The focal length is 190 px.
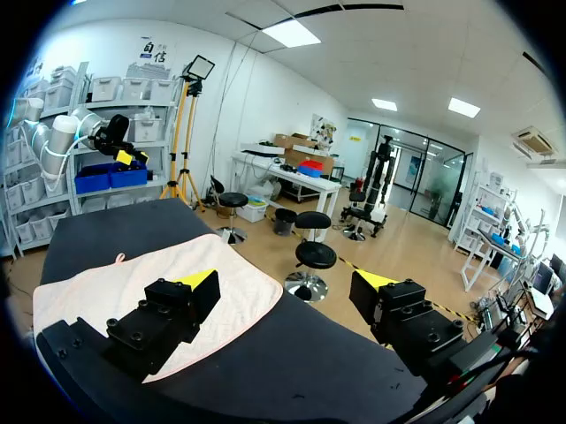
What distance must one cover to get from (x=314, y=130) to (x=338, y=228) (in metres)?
2.120

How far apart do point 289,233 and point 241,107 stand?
1.817 meters

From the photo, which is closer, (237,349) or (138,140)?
(237,349)

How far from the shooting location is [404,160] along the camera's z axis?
12.294ft

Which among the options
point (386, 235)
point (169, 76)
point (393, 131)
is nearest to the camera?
point (169, 76)

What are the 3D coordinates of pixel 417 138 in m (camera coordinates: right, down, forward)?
(3.050, -1.685, 3.341)

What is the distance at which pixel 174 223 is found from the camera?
62.0cm

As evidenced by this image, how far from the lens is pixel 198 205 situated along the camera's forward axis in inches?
91.13

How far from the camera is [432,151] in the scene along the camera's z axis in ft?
10.436

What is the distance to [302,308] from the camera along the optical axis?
1.288 ft

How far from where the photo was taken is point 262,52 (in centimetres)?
200.9

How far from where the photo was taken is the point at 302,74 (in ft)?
8.716

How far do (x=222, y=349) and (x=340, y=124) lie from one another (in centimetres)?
476.3

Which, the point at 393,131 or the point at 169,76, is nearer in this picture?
the point at 169,76

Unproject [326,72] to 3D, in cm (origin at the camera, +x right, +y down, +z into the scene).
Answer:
(64.2, -225.0, 239.8)

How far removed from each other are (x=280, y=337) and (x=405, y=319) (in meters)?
0.335

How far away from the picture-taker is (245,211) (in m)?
2.201
